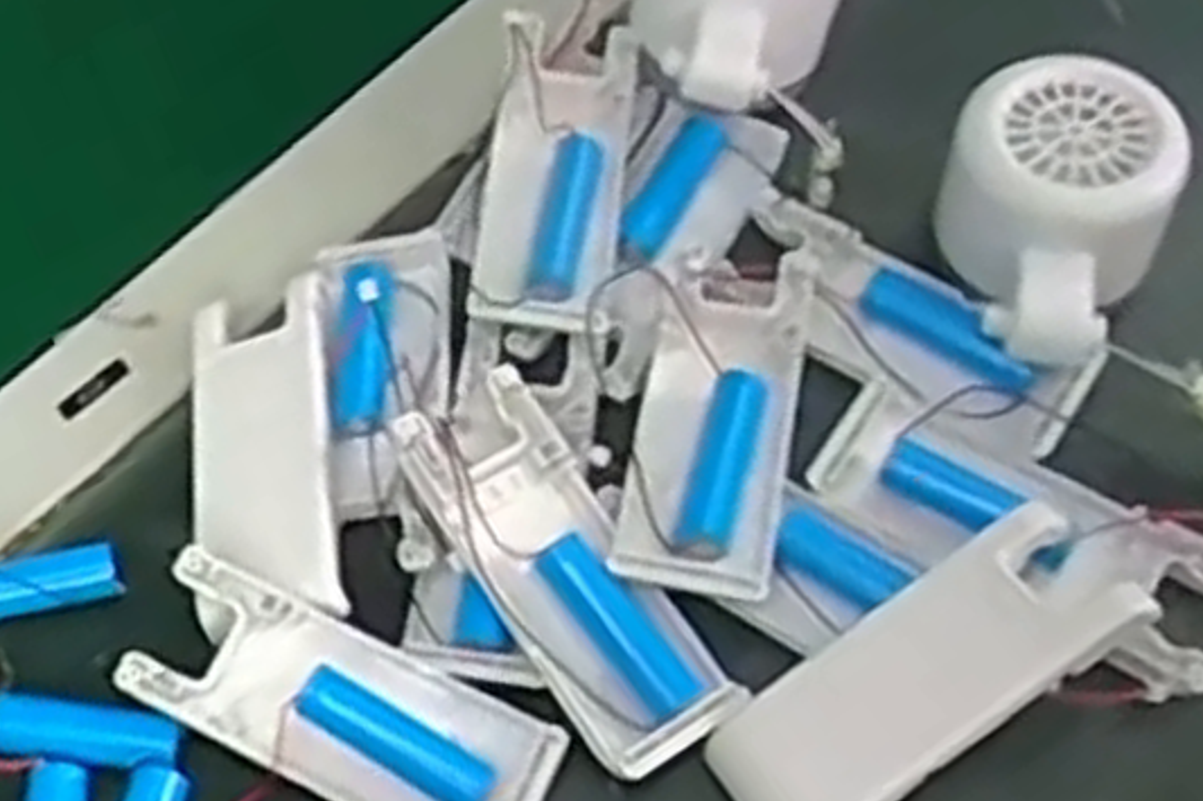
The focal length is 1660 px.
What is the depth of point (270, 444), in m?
0.442
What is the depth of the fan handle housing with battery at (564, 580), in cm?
41.9
